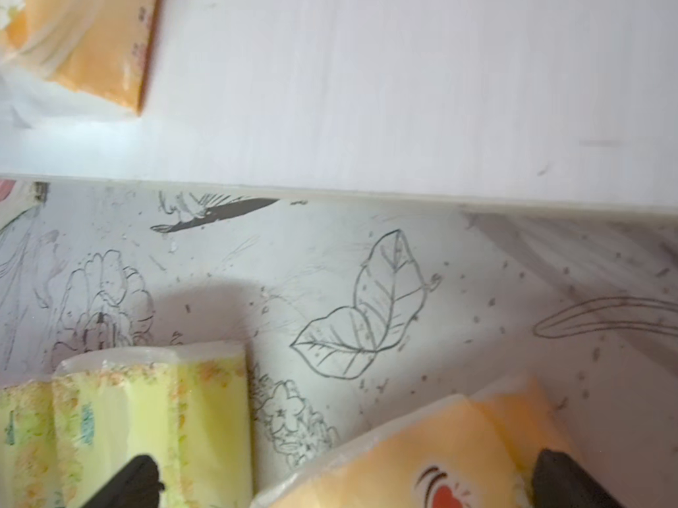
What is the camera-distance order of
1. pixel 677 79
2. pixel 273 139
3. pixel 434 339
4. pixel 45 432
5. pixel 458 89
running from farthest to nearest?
1. pixel 45 432
2. pixel 434 339
3. pixel 273 139
4. pixel 458 89
5. pixel 677 79

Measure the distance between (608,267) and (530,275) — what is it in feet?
0.070

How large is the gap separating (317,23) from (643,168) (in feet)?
0.267

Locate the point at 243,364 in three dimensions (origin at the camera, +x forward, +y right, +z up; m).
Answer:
(0.196, -0.041, -0.044)

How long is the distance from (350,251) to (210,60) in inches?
3.25

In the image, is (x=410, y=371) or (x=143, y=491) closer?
(x=143, y=491)

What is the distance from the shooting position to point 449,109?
0.297 feet

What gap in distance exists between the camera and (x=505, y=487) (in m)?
0.105

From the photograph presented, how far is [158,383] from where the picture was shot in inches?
6.96

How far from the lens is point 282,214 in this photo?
0.201 metres

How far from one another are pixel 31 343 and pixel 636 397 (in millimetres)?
364

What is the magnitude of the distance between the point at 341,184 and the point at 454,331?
0.240ft

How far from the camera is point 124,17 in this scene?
0.142 m

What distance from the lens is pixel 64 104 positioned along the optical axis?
0.146 metres

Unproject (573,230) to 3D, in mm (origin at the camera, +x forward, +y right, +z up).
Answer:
(134, 72, 7)

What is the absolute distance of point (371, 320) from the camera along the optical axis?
0.171 m

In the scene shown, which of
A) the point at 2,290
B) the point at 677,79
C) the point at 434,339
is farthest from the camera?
the point at 2,290

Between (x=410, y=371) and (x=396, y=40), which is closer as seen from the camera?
(x=396, y=40)

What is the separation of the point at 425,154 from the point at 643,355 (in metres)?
0.085

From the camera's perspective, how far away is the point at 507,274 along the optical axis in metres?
0.144

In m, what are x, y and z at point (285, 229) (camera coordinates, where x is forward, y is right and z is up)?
(0.199, -0.024, 0.011)

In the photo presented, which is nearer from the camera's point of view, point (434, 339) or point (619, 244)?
point (619, 244)

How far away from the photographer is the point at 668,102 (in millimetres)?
70
